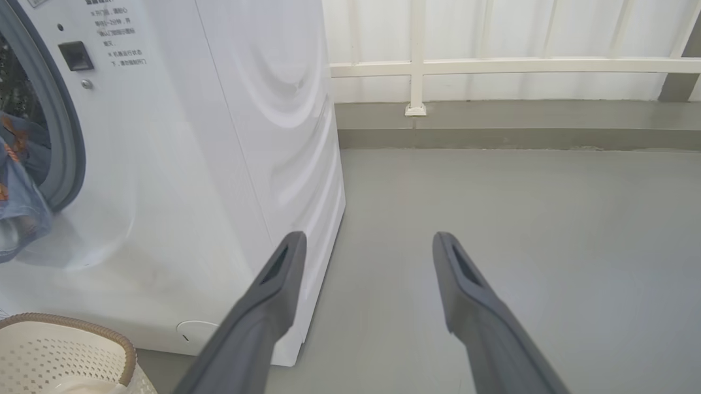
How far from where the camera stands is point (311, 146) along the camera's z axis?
19.75 inches

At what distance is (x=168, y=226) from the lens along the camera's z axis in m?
0.312

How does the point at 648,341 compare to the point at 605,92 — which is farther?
the point at 605,92

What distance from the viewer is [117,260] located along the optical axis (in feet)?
1.183

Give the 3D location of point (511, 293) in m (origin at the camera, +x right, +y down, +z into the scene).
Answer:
(0.274, 0.165, 0.537)

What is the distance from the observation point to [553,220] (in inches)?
26.27

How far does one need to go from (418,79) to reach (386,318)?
2.229ft

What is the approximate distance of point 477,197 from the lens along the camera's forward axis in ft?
2.468

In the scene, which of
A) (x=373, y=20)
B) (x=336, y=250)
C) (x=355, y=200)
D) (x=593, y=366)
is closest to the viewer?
(x=593, y=366)

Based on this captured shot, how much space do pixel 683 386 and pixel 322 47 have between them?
708 mm

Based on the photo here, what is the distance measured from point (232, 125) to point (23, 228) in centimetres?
27.7

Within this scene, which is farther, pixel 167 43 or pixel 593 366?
pixel 593 366

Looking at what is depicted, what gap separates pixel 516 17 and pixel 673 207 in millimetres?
617

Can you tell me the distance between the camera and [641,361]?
42.1 cm

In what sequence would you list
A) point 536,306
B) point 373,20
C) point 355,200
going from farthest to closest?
1. point 373,20
2. point 355,200
3. point 536,306

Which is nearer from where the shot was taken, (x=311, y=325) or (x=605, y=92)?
(x=311, y=325)

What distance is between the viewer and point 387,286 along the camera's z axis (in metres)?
0.580

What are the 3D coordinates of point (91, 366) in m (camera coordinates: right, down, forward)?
(-0.389, 0.255, 0.476)

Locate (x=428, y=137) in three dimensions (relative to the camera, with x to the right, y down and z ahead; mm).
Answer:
(232, -177, 937)

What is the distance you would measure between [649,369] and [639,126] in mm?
733

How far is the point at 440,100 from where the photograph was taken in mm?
1079

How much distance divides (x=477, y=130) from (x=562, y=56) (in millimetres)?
340

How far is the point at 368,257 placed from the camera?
640 mm
